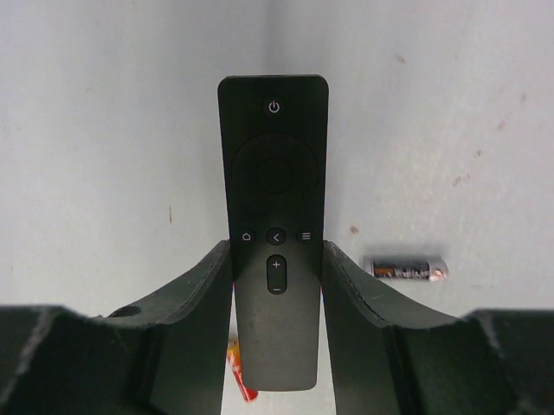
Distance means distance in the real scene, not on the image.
### Let me check the distance from point (215, 80) to point (241, 38).
2.4 cm

### Tell me if point (376, 275) is nearer to the camera than 30 cm. Write 1 for yes and 0 for no.
1

### distance from camera to point (215, 80)?
17.1 cm

